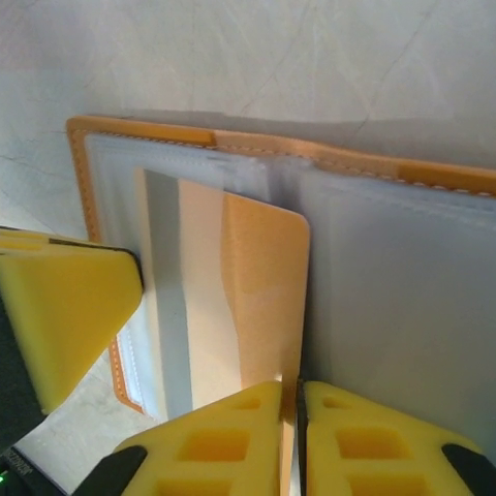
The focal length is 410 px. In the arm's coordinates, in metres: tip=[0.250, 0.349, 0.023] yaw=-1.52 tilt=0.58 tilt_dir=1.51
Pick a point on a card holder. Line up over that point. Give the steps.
Card holder: at (456, 310)
Spot straight below the gripper: (316, 373)
Gap right in the image ≈ 0.031 m
Gap up in the image ≈ 0.033 m
Image right, in the arm's axes = (cos(yaw), sin(yaw)) = (cos(-1.52), sin(-1.52)) = (0.051, -0.999)
Image up, in the arm's axes = (-sin(yaw), cos(yaw)) = (0.999, 0.051)
Move = gap right · image right + gap up · image up = 0.031 · (0.051, -0.999) + 0.033 · (0.999, 0.051) = (0.035, -0.029) m
Target = tip + move = (0.250, 0.349) + (0.035, -0.029) = (0.285, 0.320) m
Length of the move = √(0.035² + (-0.029)²) = 0.045 m
Lined up before moving (within 0.02 m)? 0.045 ≥ 0.02, so no
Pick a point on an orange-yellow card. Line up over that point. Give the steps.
Orange-yellow card: at (239, 300)
Spot straight below the gripper: (316, 373)
Gap right in the image ≈ -0.014 m
Gap up in the image ≈ 0.023 m
Image right, in the arm's axes = (cos(yaw), sin(yaw)) = (cos(-1.52), sin(-1.52)) = (0.051, -0.999)
Image up, in the arm's axes = (-sin(yaw), cos(yaw)) = (0.999, 0.051)
Move = gap right · image right + gap up · image up = -0.014 · (0.051, -0.999) + 0.023 · (0.999, 0.051) = (0.022, 0.015) m
Target = tip + move = (0.250, 0.349) + (0.022, 0.015) = (0.272, 0.364) m
Length of the move = √(0.022² + 0.015²) = 0.027 m
Lined up before moving (within 0.02 m)? 0.027 ≥ 0.02, so no
